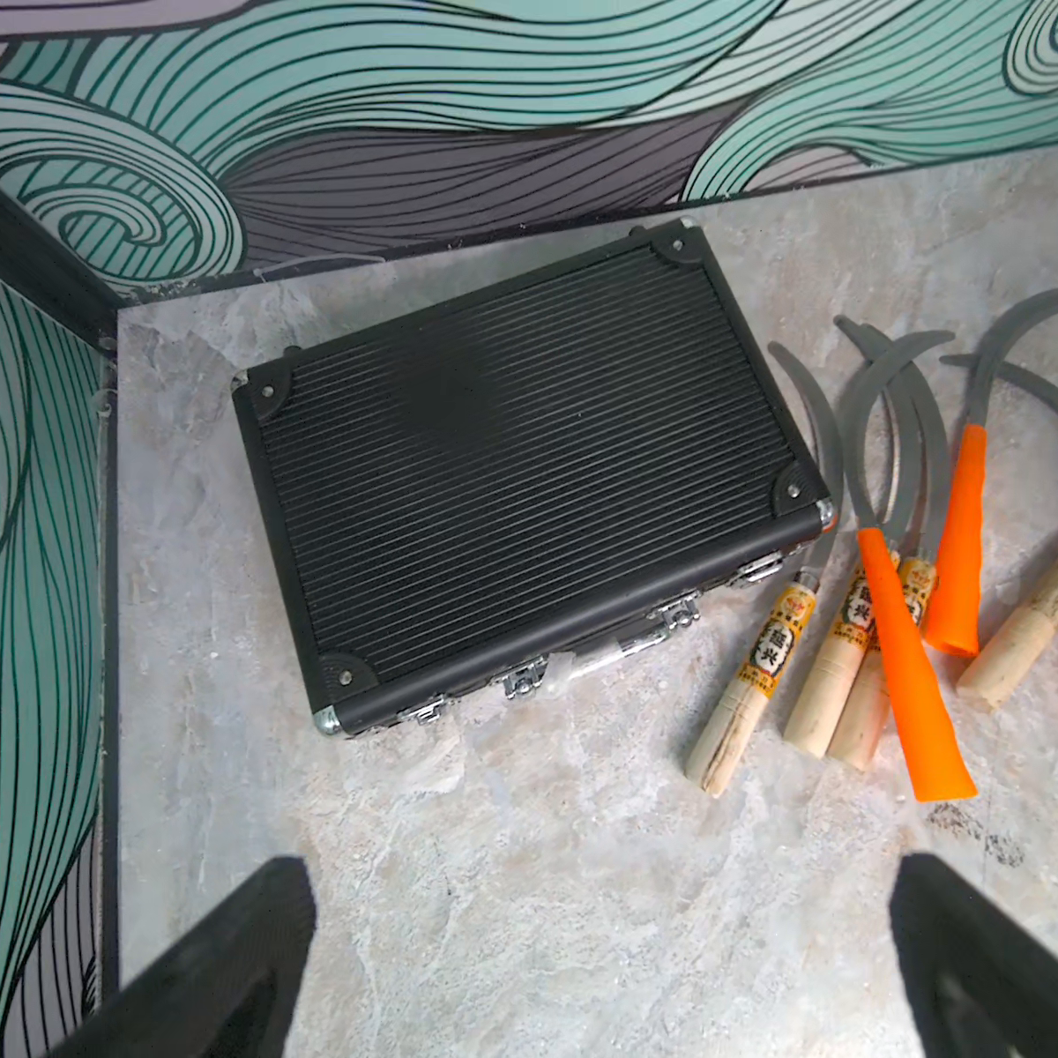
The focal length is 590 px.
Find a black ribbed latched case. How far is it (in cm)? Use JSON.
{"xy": [530, 460], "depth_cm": 33.2}
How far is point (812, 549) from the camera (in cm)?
37.6
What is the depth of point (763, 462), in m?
0.333
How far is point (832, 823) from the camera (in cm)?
34.5
